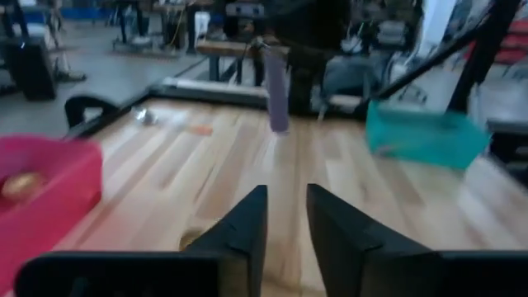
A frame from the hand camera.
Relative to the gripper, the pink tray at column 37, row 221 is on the left.
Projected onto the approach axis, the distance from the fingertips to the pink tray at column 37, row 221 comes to 102 mm.
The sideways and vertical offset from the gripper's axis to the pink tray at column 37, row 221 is 214 mm left and 84 mm down.
